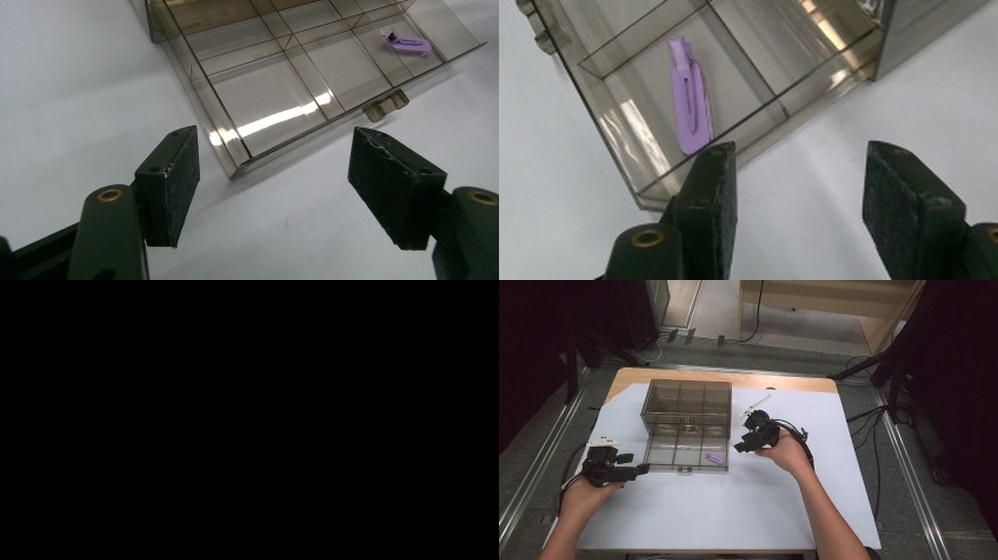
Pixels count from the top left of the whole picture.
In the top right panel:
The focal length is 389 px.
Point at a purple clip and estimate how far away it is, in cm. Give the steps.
Pixel: (690, 105)
Edge pixels: (675, 96), (705, 93)
Size in pixels = √((705 − 675)² + (96 − 93)²) = 30 px
True size ≈ 1.4 cm
Depth = focal length × true size / size in pixels = 389 × 1.4 / 30 = 18.2 cm
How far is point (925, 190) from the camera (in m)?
0.074
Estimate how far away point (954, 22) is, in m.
0.159
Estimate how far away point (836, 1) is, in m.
0.177
